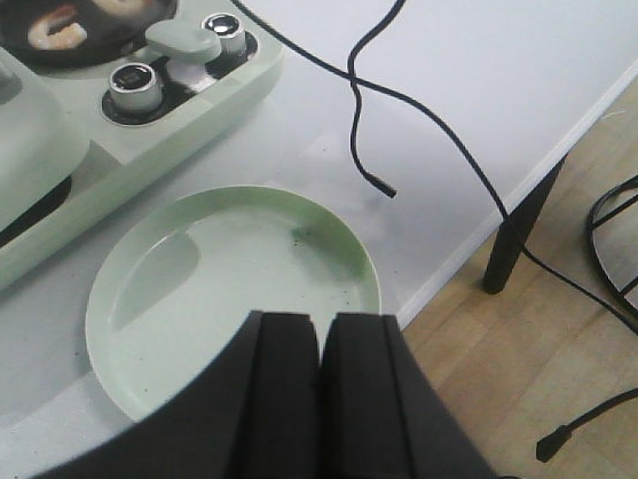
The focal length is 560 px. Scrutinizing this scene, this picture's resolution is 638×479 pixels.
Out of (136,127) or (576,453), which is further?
(576,453)

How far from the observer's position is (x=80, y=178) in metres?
0.36

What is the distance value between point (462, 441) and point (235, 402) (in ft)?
0.10

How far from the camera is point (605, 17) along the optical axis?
57.8cm

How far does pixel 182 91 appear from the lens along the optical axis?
410 mm

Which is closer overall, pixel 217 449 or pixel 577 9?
pixel 217 449

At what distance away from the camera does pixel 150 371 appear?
349mm

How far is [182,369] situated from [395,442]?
29.5 centimetres

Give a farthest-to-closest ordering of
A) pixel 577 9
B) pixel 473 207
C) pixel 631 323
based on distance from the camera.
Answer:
pixel 631 323, pixel 577 9, pixel 473 207

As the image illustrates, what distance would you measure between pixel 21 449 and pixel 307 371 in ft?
0.99

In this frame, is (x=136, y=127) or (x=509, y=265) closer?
(x=136, y=127)

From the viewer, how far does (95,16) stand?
0.46m

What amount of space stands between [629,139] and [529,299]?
678 mm

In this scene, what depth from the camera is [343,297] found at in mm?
381

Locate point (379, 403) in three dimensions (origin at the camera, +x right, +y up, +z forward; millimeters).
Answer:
(9, -24, 84)

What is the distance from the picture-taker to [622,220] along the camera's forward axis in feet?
4.88

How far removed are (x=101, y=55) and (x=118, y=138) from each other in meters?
0.08

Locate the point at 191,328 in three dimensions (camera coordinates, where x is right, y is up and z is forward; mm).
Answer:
(-82, -57, 366)

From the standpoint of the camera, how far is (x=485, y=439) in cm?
115.8

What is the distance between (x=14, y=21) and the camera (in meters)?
0.46

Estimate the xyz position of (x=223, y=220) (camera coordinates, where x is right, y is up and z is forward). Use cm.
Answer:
(-7.0, 1.4, 41.4)

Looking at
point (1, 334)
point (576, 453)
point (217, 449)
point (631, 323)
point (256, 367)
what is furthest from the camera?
point (631, 323)

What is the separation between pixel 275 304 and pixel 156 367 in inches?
3.30
